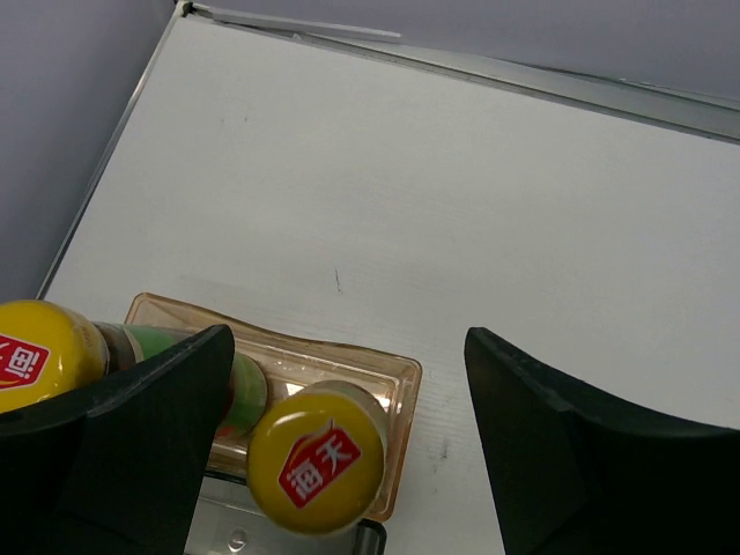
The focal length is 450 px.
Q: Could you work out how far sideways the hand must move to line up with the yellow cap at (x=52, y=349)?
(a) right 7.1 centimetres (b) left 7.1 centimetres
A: (b)
